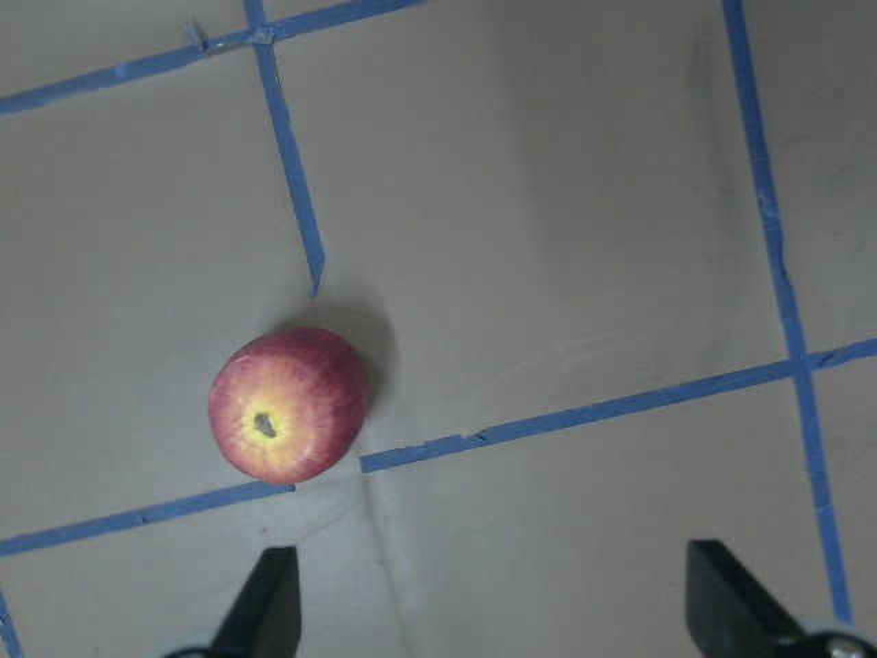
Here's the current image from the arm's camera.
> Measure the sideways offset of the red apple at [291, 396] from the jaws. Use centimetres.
For the red apple at [291, 396]: 8.1 cm to the left.
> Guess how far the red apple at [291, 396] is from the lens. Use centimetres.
The red apple at [291, 396] sits about 29.1 cm away.
